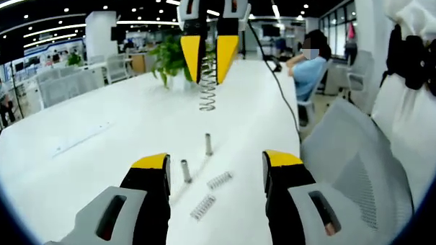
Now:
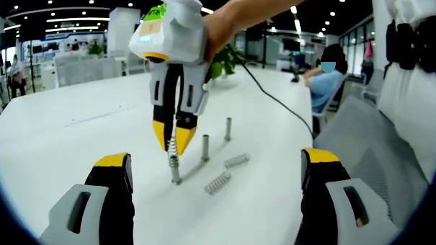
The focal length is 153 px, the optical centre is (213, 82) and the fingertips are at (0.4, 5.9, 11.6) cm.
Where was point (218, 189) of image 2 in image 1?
[204, 213]
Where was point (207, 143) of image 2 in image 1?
[186, 167]
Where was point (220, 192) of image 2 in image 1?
[206, 215]
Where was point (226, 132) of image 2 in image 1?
[207, 148]
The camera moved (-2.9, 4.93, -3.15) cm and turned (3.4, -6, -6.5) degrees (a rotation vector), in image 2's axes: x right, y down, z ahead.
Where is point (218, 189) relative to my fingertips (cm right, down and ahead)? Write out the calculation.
Same point in image 1: (204, 213)
Lens distortion: too large to triangulate
Depth by eye ≈ 20.3 cm
Right of the camera ≈ 0.8 cm
Down from the camera ≈ 17.2 cm
Offset = (right, down, depth) − fingertips = (0.8, 17.2, 20.3) − (0.4, 5.9, 11.6) = (0.4, 11.3, 8.7) cm
If I closed now, would that point be between the fingertips? no
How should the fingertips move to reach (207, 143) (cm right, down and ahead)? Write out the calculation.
Same point in image 1: (186, 167)
Lens distortion: too large to triangulate
Depth by eye ≈ 26.6 cm
Right of the camera ≈ -1.2 cm
Down from the camera ≈ 11.0 cm
Offset = (right, down, depth) − fingertips = (-1.2, 11.0, 26.6) − (0.4, 5.9, 11.6) = (-1.6, 5.1, 15.0) cm
If I closed now, would that point be between the fingertips? no
